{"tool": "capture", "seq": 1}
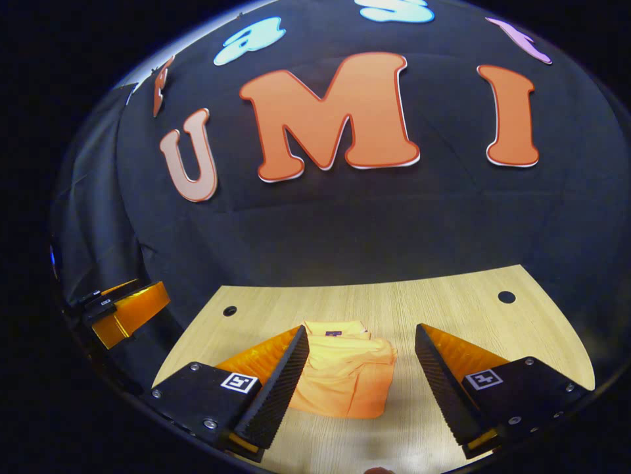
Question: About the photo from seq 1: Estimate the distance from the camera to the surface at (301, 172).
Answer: 440 millimeters

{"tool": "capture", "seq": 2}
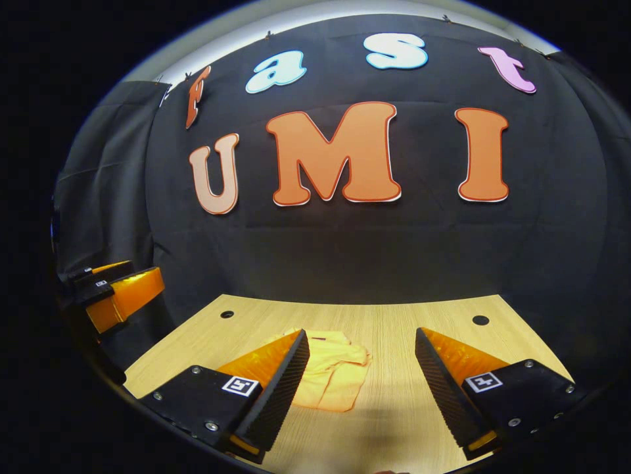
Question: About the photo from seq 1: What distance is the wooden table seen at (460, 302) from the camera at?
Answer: 407 millimeters

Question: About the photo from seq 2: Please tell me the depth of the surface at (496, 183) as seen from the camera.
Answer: 368 millimeters

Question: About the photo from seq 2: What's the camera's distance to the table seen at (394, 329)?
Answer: 480 millimeters

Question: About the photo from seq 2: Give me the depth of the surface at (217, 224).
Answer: 721 millimeters

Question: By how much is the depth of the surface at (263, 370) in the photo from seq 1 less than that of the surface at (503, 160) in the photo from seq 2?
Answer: 248 millimeters

